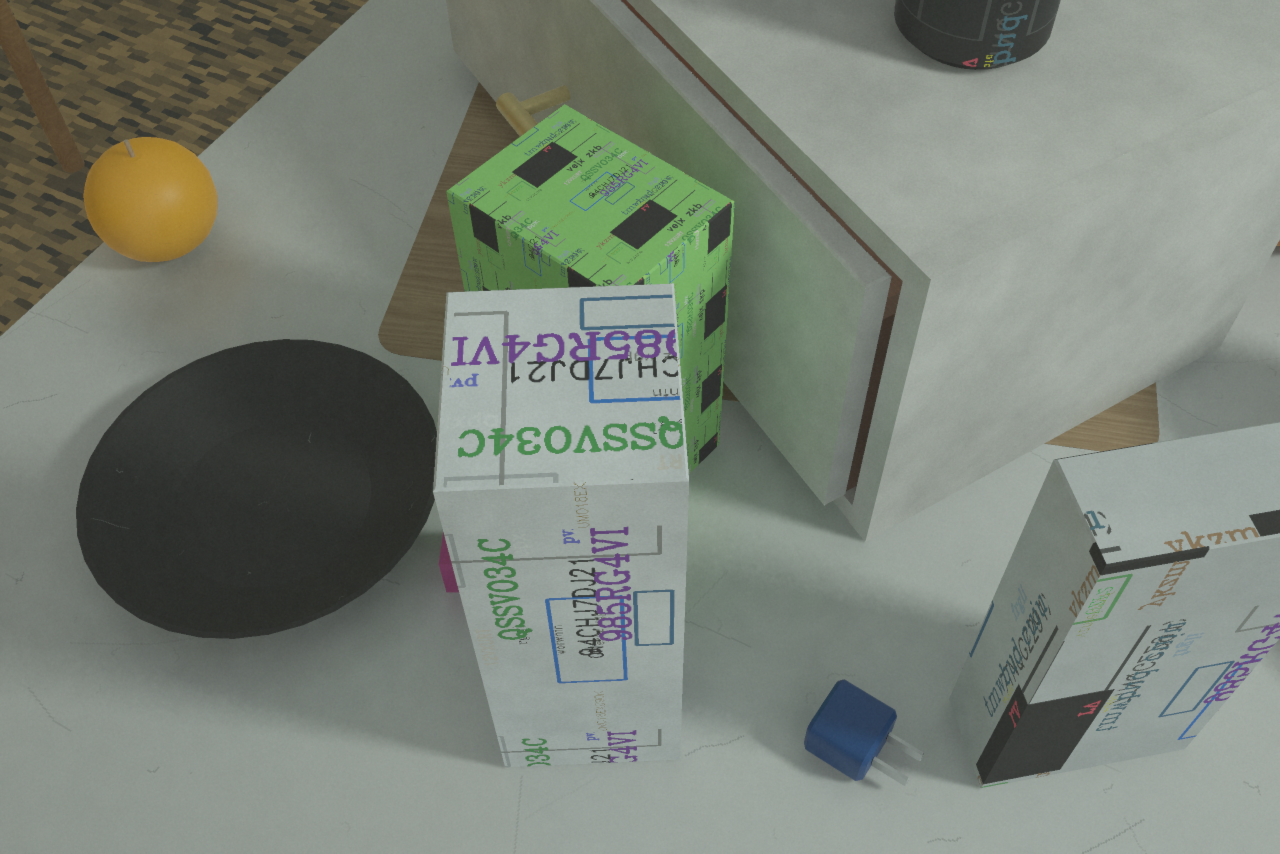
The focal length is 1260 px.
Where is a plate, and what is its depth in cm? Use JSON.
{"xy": [257, 489], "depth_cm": 60.6}
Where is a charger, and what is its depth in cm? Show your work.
Pixel: (855, 733)
Edges: (845, 774), (887, 705)
Size in the image = sqrt((887 - 845)^2 + (774 - 705)^2) = 81 px
True size: about 3.2 cm
Distance = focal length * true size / size in the image = 1260 * 3.2 / 81 = 49.8 cm
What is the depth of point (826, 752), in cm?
51.4
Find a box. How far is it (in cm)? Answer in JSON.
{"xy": [1127, 606], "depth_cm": 39.9}
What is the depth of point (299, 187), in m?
0.736
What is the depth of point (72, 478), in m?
0.616
